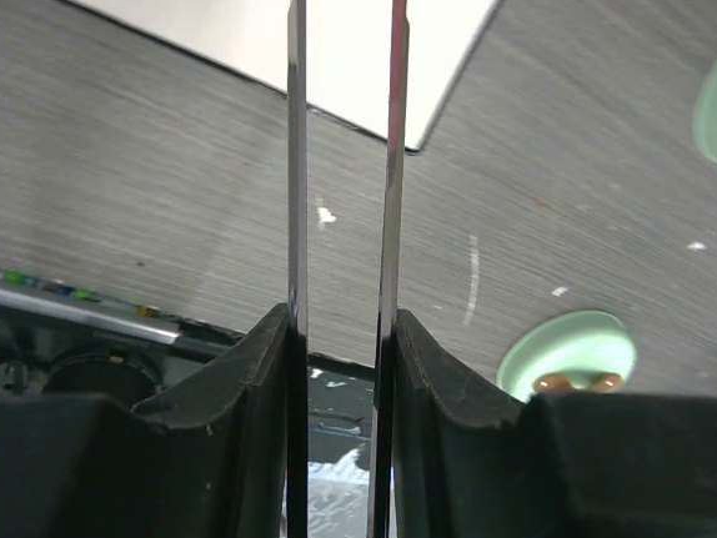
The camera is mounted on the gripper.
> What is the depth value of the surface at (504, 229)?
Roughly 31.3 centimeters
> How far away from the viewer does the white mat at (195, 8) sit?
Roughly 18.7 centimeters
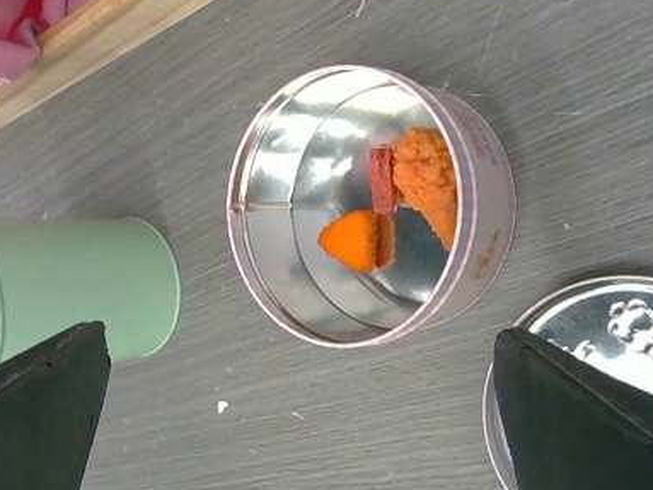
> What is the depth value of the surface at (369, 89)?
Roughly 33.8 centimeters
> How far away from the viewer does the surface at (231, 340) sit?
Roughly 45.0 centimeters
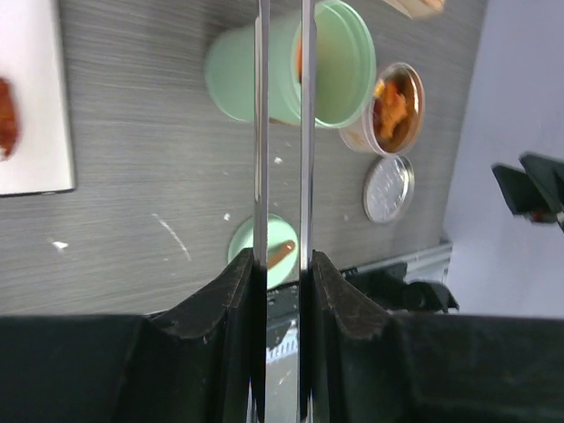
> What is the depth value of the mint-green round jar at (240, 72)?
Roughly 35.6 centimeters
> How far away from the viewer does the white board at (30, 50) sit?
Roughly 29.5 centimeters
